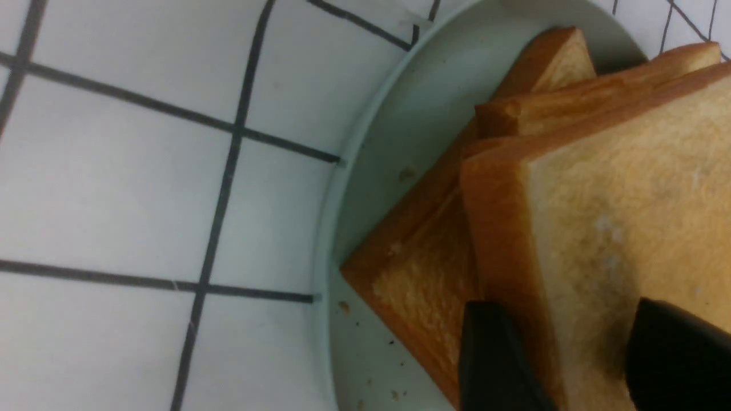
* **foreground pick, the point at column 300, row 230 vs the point at column 614, row 124:** point at column 614, row 124
* **viewer distance to the point at column 468, row 32 (cm):** 16.5
* **deeper of the point at column 143, row 229 and the point at column 360, row 214:** point at column 360, row 214
* **viewer distance to the point at column 38, row 105 (cm):** 10.6
* **the point at column 180, row 346 distance to camera (cm):** 12.8
* **real distance the point at column 180, row 346 to the point at column 300, row 230 (cm):** 4.3
* **the point at column 38, row 105 to the point at column 360, row 214 straight line (cm):** 8.1
* **the point at column 143, row 229 ↔ the point at column 614, row 124 distance (cm):** 10.9
